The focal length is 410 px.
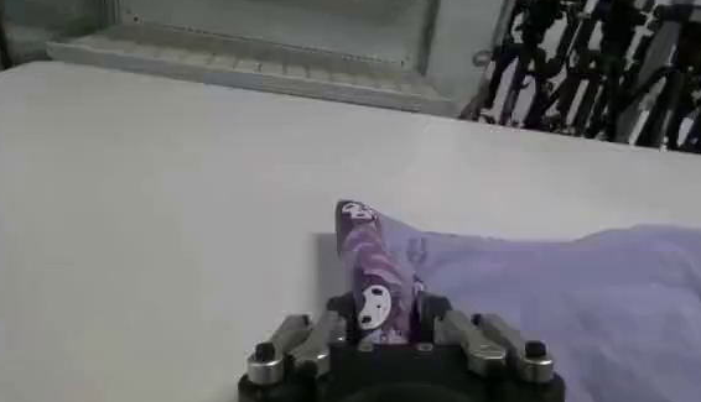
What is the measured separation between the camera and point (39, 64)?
0.526 m

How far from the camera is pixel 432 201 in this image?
0.370 meters

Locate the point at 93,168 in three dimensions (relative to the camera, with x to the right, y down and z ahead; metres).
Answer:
(-0.199, -0.025, 0.322)

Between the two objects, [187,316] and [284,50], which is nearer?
[187,316]

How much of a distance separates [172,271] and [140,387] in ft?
0.249

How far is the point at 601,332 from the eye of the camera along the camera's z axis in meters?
0.234

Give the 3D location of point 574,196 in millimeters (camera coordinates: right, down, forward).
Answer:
(244, -5, 436)

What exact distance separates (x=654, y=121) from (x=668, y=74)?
0.149 metres

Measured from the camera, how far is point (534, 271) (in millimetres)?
278

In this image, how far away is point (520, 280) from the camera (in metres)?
0.270

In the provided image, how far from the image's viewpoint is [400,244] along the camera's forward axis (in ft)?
0.923

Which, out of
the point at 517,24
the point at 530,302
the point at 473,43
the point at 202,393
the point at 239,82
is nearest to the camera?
the point at 202,393

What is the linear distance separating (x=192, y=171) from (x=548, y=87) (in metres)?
0.996

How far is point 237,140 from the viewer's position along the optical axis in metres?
0.418

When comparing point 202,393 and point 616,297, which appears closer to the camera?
point 202,393

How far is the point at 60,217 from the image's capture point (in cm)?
26.1

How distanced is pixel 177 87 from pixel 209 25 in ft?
2.559

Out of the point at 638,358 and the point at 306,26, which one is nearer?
the point at 638,358

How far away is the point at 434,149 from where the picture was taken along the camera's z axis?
49.7cm

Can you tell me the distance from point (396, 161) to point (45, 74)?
0.431m

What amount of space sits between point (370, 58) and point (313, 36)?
0.189m

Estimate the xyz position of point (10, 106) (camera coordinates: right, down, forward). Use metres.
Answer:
(-0.322, -0.089, 0.396)

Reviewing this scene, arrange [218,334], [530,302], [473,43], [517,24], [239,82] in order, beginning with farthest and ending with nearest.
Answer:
[473,43] → [517,24] → [239,82] → [530,302] → [218,334]
